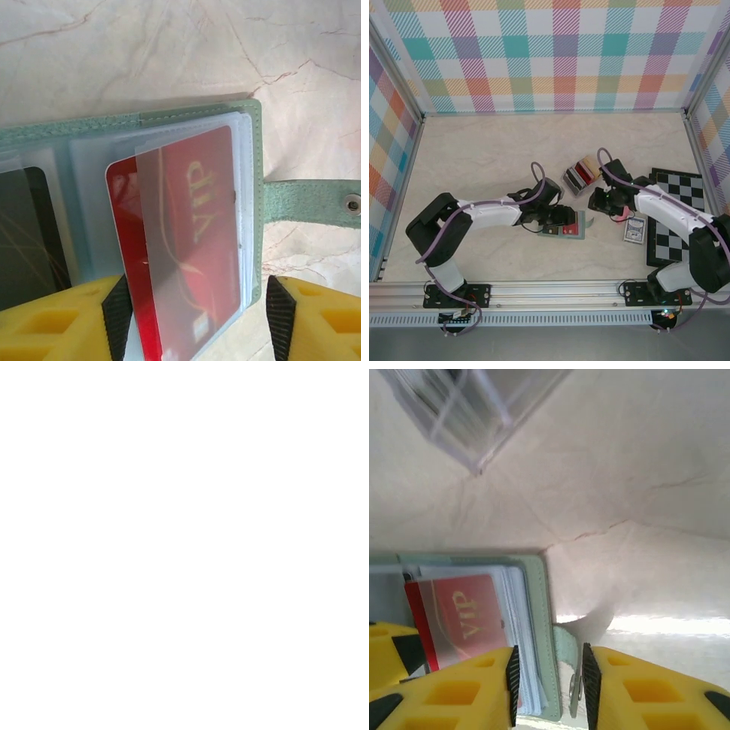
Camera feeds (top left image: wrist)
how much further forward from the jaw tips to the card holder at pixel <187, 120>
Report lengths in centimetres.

4.5 cm

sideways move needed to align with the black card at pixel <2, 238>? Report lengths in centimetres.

Left by 5.3 cm

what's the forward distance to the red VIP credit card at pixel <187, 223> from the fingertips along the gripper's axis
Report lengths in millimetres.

19 mm

